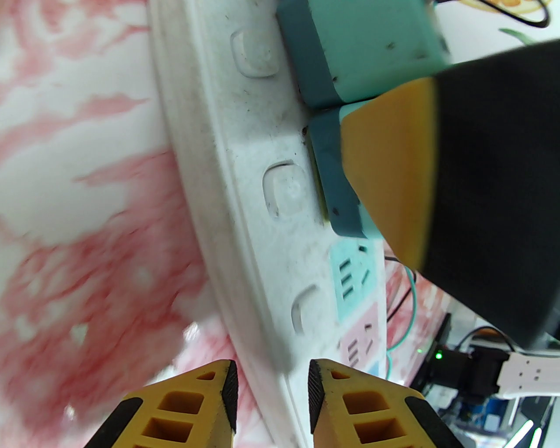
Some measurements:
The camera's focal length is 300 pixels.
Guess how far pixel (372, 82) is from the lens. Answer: 66 mm
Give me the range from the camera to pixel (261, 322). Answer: 86 mm
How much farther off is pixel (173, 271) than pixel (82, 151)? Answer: 24 mm
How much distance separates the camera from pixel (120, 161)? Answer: 79 mm
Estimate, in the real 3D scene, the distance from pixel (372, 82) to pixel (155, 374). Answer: 116 mm
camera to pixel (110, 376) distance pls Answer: 78 mm
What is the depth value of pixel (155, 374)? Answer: 90 mm
